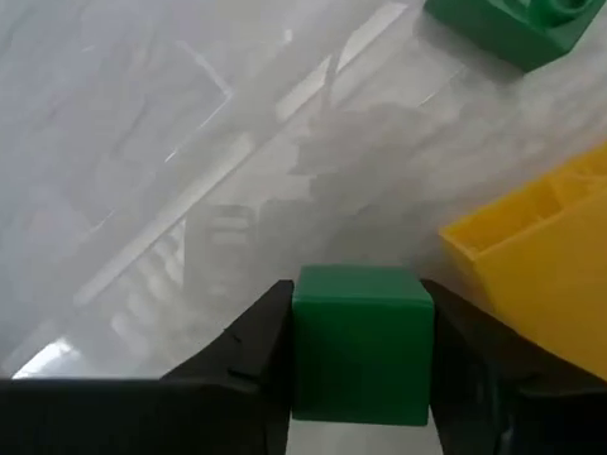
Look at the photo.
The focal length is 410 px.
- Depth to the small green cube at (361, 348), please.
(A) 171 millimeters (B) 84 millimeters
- B
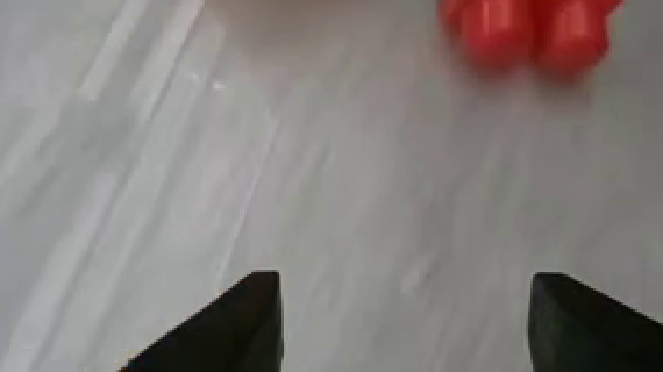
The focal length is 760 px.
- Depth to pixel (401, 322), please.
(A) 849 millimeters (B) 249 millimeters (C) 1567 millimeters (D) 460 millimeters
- B
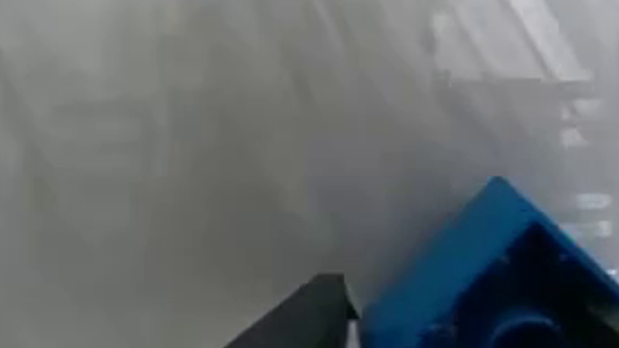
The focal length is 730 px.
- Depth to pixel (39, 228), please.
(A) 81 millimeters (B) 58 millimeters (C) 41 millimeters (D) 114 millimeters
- D
